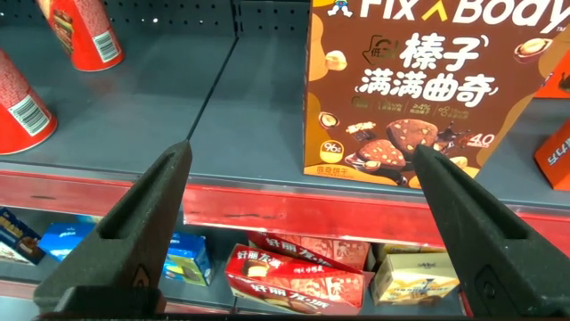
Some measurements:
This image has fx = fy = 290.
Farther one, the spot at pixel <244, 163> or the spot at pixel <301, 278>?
The spot at pixel <301, 278>.
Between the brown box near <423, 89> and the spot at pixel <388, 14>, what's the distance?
Approximately 5.4 cm.
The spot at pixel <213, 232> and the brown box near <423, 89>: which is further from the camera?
The spot at pixel <213, 232>.
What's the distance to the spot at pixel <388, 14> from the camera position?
Approximately 15.2 cm.
